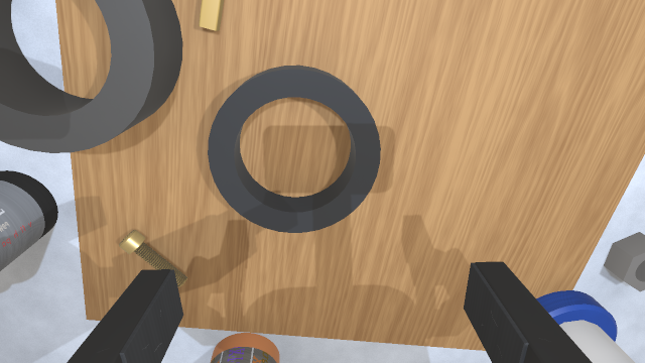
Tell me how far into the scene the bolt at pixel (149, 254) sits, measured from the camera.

262 mm

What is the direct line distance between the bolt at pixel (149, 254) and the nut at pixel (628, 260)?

366 mm

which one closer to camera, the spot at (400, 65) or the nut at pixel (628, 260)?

the spot at (400, 65)

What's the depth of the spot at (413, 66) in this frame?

233 mm

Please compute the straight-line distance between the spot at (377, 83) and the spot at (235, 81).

91 mm

